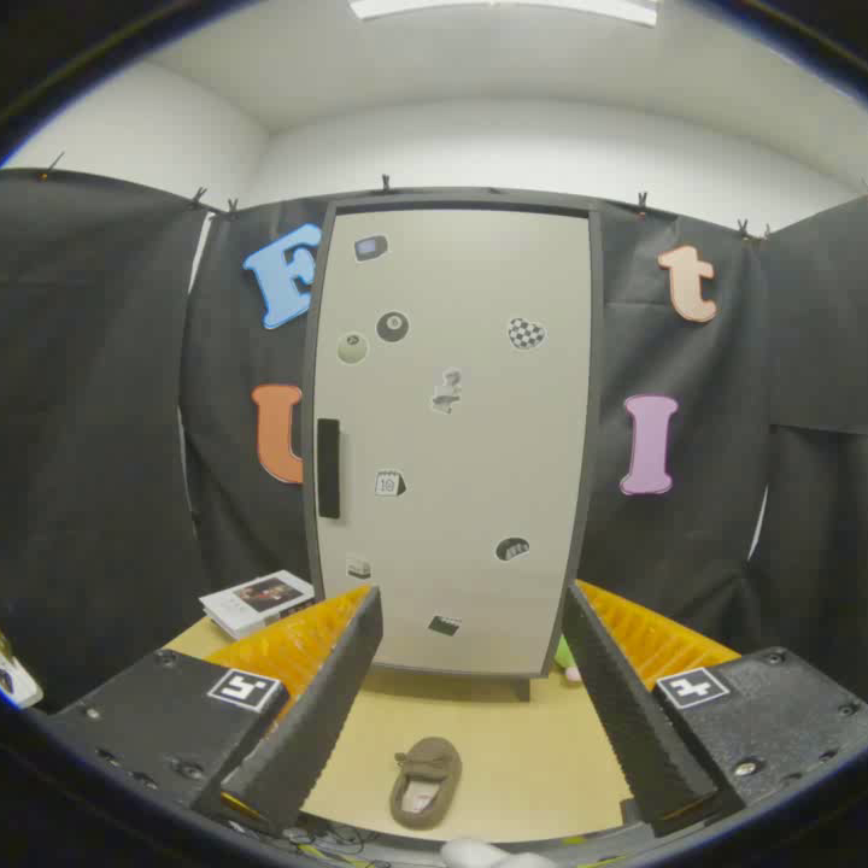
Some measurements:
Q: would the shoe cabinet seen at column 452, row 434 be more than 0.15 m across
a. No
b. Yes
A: b
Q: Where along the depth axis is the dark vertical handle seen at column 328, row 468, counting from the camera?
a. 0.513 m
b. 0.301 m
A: a
